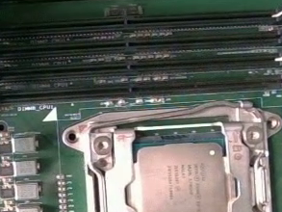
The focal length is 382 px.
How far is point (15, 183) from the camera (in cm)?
16.9
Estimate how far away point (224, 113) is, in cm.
17.5
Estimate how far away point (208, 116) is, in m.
0.175
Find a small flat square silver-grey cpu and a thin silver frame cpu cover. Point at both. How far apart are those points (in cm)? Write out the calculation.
Small flat square silver-grey cpu: pixel (182, 191), depth ≈ 16.9 cm
Thin silver frame cpu cover: pixel (256, 191), depth ≈ 17.3 cm
Difference in the image plane ≈ 3.5 cm
Depth difference = 17.3 - 16.9 = 0.4 cm
Total distance = sqrt(difference in the image plane^2 + depth difference^2) = sqrt(3.5^2 + 0.4^2) = 3.5 cm
